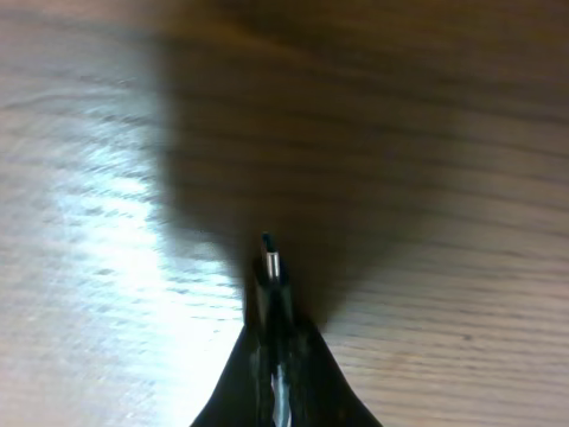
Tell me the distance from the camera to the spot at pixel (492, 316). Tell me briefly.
Close to 9.7 centimetres.
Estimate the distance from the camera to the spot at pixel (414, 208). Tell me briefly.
It's roughly 8.0 centimetres from the lens.
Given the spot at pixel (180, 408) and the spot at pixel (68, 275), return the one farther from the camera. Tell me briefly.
The spot at pixel (180, 408) is farther.
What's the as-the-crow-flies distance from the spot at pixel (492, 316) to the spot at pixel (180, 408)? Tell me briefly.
Roughly 8.7 centimetres in a straight line.
